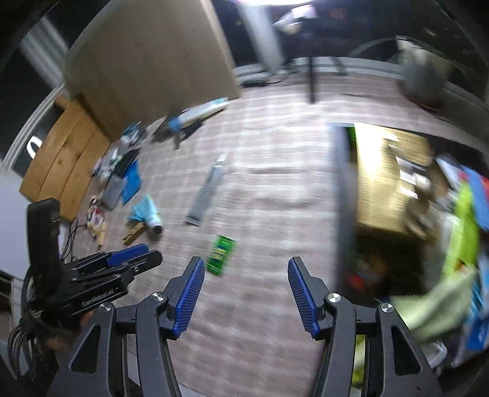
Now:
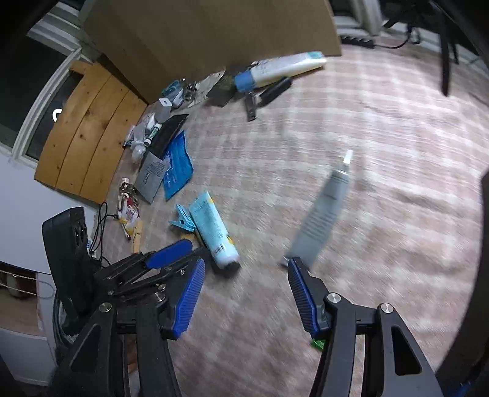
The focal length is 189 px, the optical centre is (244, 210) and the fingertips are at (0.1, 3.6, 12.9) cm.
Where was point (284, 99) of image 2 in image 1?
[197, 133]
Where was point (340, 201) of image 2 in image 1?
[214, 180]
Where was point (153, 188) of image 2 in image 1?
[115, 198]
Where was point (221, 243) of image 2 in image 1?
[152, 217]
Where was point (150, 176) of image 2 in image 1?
[113, 190]
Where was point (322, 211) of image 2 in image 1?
[204, 187]
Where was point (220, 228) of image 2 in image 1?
[153, 210]
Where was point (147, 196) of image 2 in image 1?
[110, 205]
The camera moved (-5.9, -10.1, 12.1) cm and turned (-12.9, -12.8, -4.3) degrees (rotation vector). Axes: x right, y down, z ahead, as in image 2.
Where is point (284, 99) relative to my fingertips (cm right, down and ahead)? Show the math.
Same point in image 1: (197, 133)
Lens distortion: too large to triangulate
Estimated depth ≈ 21.9 cm
Right of the camera ≈ 5.4 cm
Down from the camera ≈ -15.0 cm
From the fingertips = (right, down, depth) − fingertips = (5.4, -15.0, 21.9) − (0.1, 3.6, 12.9) = (5.3, -18.6, 9.0) cm
Would closing now pinch that exact spot? no
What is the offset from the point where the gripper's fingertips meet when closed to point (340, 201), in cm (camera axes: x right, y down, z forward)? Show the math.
Same point in image 1: (214, 180)
Lens distortion: too large to triangulate
Estimated depth ≈ 14.9 cm
Right of the camera ≈ 8.3 cm
Down from the camera ≈ -0.8 cm
From the fingertips = (right, down, depth) − fingertips = (8.3, -0.8, 14.9) − (0.1, 3.6, 12.9) = (8.2, -4.4, 2.0) cm
Would closing now pinch that exact spot? no
